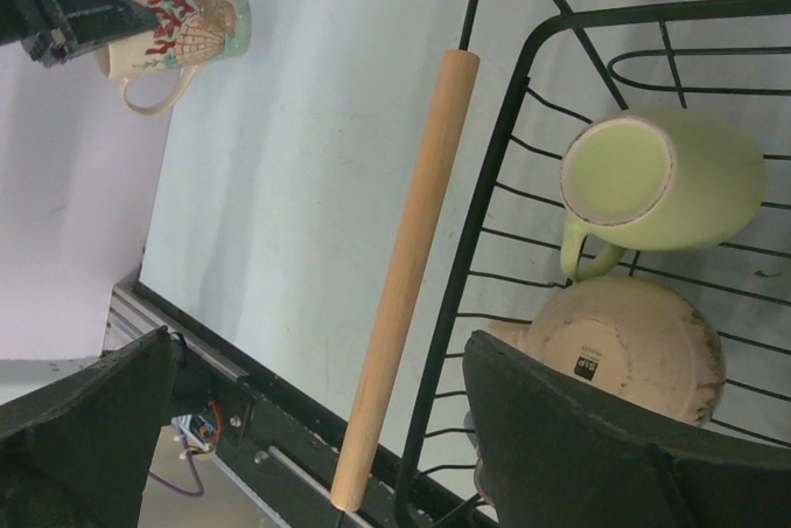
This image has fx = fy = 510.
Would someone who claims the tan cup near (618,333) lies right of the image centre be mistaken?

no

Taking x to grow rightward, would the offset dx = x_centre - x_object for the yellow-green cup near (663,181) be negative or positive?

negative

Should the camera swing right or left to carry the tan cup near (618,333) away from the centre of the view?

left

